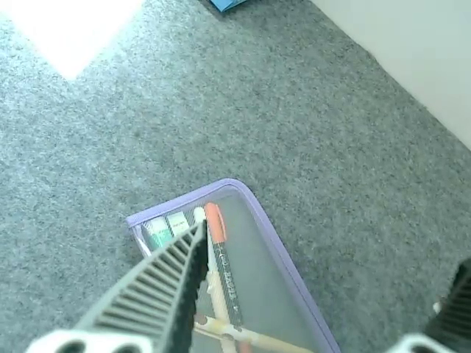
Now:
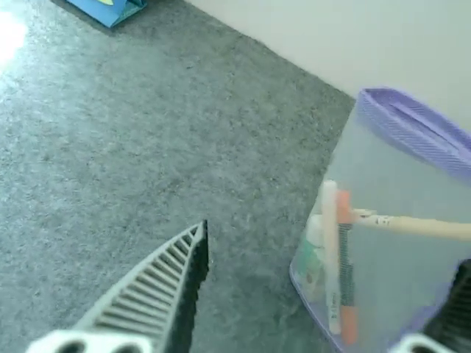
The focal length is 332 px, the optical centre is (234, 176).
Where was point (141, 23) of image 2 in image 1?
[254, 12]
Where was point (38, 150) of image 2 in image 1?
[131, 124]
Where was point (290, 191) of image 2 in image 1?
[363, 228]
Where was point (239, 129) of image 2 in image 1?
[326, 147]
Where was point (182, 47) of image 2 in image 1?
[289, 46]
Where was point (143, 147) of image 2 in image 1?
[227, 144]
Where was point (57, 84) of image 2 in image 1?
[162, 61]
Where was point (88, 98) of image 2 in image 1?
[187, 81]
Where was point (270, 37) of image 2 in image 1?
[385, 54]
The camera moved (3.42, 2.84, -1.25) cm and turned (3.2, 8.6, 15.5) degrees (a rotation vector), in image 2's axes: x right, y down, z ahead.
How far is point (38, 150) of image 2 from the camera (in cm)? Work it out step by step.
In image 1: (131, 124)
Lens distortion: small
Without the rotation = (131, 124) rotated by (-3.2, -8.6, -15.5) degrees = (66, 178)
Shift in x = 66 - 38 = 28 px
Pixels from centre = 66 - 234 = -168 px
Depth = (focal length * move right - pixels from centre * move ahead) / shift = (332 * 3.42 - (-168) * (-1.25)) / 28 = (1135.44 - 210) / 28 = 925.44 / 28 = 33.1 cm
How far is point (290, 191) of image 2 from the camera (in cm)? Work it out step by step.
In image 1: (363, 228)
Lens distortion: small
Without the rotation = (363, 228) rotated by (-3.2, -8.6, -15.5) degrees = (321, 216)
Shift in x = 321 - 290 = 31 px
Pixels from centre = 321 - 234 = 87 px
Depth = (focal length * move right - pixels from centre * move ahead) / shift = (332 * 3.42 - 87 * (-1.25)) / 31 = (1135.44 - (-108.75)) / 31 = 1244.19 / 31 = 40.1 cm
